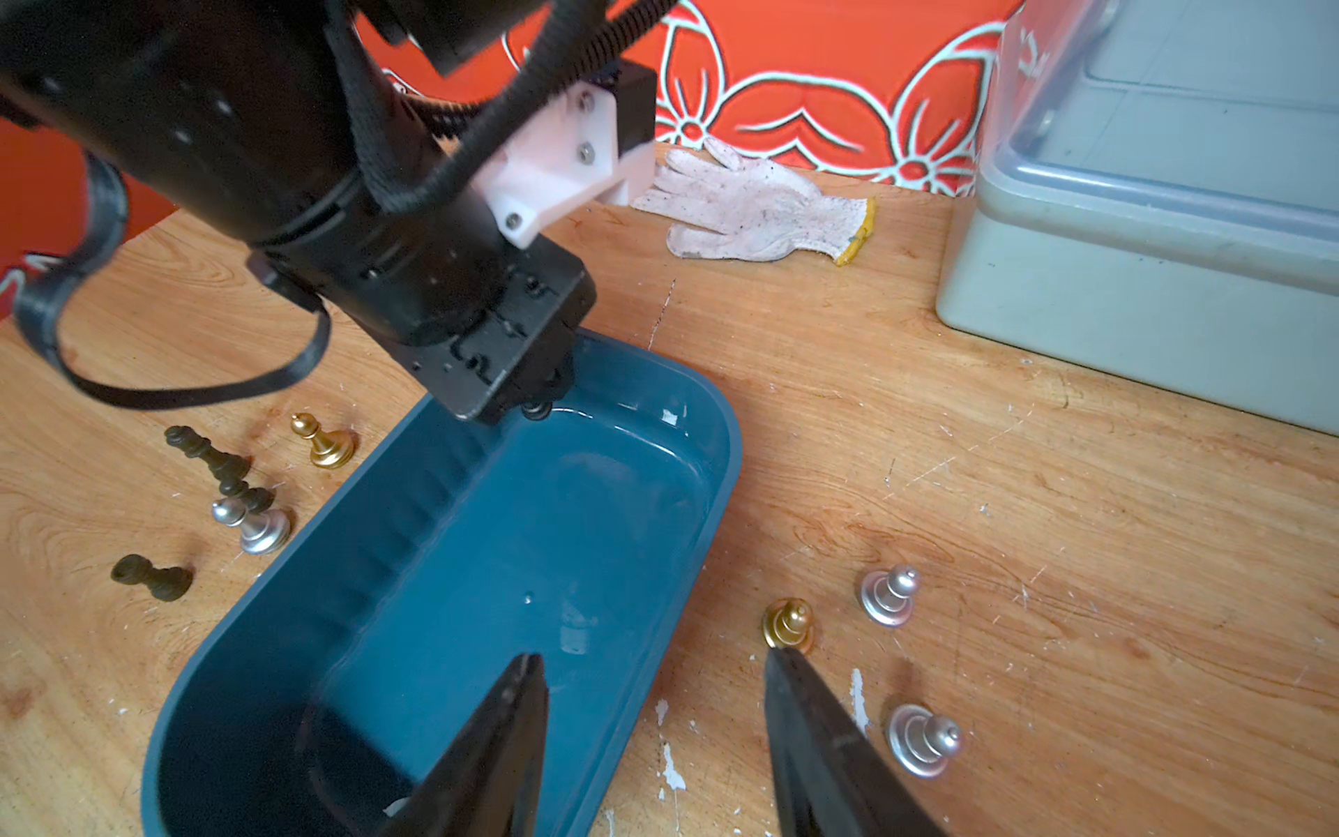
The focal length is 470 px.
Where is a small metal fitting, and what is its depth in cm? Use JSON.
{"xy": [923, 734], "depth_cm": 19.5}
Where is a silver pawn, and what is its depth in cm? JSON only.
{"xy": [886, 588], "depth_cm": 23.1}
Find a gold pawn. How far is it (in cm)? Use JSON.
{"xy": [788, 620], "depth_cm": 20.7}
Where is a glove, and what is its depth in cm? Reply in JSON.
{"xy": [764, 213], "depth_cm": 41.0}
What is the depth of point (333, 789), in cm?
20.6
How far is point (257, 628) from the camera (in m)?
0.200
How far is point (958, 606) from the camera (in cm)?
23.8
